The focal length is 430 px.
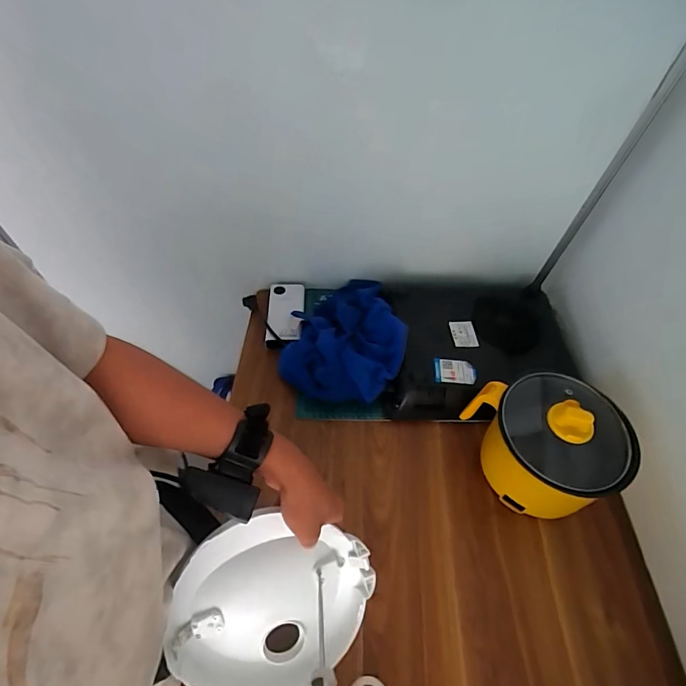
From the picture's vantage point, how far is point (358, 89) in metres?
0.318

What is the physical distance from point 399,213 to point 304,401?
1.069 ft

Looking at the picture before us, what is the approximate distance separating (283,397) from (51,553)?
1.541ft

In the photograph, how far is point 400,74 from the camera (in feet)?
0.942

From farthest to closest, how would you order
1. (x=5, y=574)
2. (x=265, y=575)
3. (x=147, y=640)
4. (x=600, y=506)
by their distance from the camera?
(x=600, y=506), (x=265, y=575), (x=147, y=640), (x=5, y=574)

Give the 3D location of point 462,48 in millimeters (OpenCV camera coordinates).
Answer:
(75, -185, 267)

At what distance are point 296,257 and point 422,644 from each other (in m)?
0.596

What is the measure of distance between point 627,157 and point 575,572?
1.941 feet

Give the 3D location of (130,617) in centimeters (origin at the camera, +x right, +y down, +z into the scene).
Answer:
(-14.7, 19.0, 29.5)

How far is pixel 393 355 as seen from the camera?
2.290 ft

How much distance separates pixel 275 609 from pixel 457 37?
1.763 feet

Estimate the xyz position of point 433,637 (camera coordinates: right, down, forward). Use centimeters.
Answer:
(10.9, 35.6, 51.6)

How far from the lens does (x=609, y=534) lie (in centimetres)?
59.5

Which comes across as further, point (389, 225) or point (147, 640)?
point (389, 225)

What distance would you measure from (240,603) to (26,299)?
0.372 metres

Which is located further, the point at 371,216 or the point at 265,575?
the point at 371,216

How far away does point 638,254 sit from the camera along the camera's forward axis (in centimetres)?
74.6

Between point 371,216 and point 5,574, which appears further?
point 371,216

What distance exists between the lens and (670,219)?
714mm

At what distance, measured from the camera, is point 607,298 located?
80.3 centimetres

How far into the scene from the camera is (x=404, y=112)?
14.31 inches

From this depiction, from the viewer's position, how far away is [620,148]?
606 millimetres

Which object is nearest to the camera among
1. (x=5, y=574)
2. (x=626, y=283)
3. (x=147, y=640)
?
(x=5, y=574)
